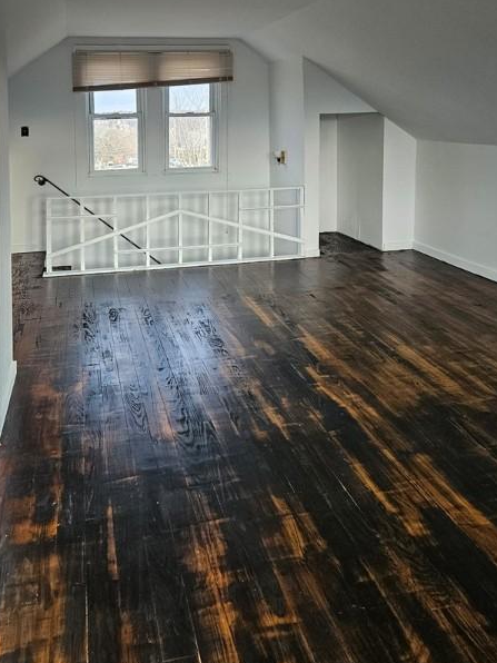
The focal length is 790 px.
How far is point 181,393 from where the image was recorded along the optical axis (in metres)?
4.65

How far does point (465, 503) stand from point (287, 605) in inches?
41.3

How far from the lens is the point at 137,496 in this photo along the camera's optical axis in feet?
11.0

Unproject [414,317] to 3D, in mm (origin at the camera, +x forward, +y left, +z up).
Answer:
(6356, -1319, 109)

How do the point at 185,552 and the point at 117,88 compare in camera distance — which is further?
the point at 117,88

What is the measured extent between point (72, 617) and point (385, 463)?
5.53 ft

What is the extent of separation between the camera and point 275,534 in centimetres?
302

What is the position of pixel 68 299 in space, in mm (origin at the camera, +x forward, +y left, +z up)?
(7155, 1624, 285)

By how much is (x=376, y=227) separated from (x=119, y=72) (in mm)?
3478

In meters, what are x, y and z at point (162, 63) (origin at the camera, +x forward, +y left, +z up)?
(9.40, 1.00, 3.12)

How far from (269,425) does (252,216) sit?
654 cm

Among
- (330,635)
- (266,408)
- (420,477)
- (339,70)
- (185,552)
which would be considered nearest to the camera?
(330,635)

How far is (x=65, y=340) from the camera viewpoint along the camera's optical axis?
19.0 feet

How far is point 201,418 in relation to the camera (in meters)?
4.24

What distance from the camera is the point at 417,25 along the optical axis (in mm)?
5711

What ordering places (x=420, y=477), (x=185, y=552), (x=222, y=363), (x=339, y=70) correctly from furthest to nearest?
(x=339, y=70)
(x=222, y=363)
(x=420, y=477)
(x=185, y=552)

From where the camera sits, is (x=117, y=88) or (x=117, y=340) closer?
(x=117, y=340)

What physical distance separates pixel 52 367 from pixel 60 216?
4451 millimetres

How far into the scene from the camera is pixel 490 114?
6.59 meters

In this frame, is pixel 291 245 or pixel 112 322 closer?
pixel 112 322

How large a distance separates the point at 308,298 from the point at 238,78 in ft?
13.1

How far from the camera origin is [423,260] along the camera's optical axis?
8.68 metres

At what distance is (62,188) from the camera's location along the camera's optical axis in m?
9.47
